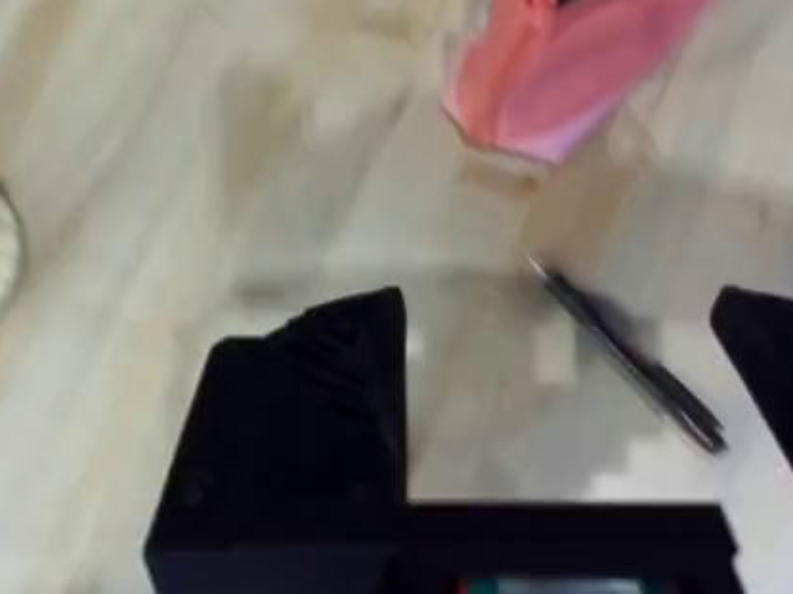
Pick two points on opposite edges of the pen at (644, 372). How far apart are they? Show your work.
True size: about 12.8 cm
Endpoints: (540, 275), (724, 447)
Size in pixels = sqrt((724 - 540)^2 + (447 - 275)^2) = 252 px
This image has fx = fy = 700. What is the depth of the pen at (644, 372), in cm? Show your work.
Depth = focal length * true size / size in pixels = 700 * 12.8 / 252 = 35.6 cm
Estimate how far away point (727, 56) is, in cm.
40.1
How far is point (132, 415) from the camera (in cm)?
37.3
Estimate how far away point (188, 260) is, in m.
0.385
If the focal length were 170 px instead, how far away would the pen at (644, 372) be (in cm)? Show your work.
Depth = focal length * true size / size in pixels = 170 * 12.8 / 252 = 8.6 cm
